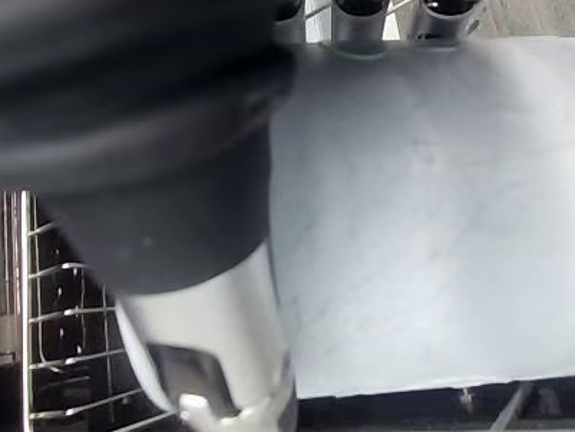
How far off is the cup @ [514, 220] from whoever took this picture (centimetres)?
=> It's roughly 9.3 centimetres from the lens.
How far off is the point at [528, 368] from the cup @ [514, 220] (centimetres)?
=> Best guess: 3.4 centimetres.
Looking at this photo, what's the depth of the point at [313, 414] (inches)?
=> That's 5.0 inches.
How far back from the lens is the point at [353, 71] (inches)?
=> Close to 3.8 inches.
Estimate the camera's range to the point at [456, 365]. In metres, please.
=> Close to 0.096 metres.
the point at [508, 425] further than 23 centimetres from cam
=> nope
